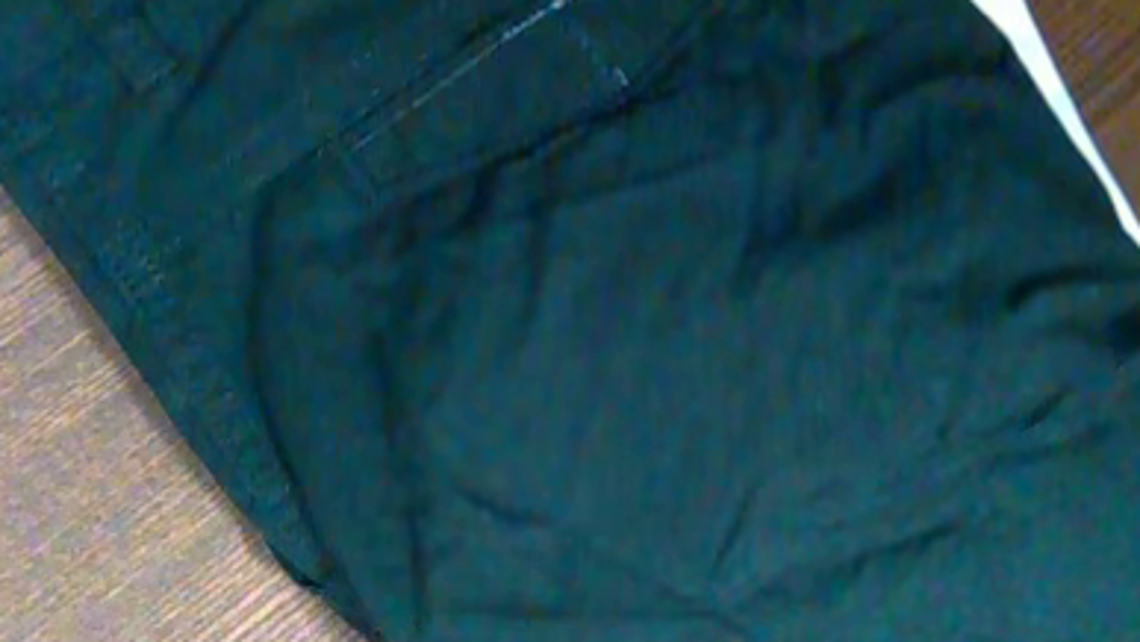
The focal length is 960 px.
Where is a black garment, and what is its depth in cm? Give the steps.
Location: (705, 425)
Edge pixels: (362, 630), (1020, 67)
Size in the image = sqrt((1020 - 362)^2 + (630 - 67)^2) = 866 px
Actual size: about 25.1 cm
Distance = focal length * actual size / size in the image = 960 * 25.1 / 866 = 27.8 cm
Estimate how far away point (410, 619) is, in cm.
25.1
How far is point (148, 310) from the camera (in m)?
0.234
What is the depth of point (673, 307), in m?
0.267
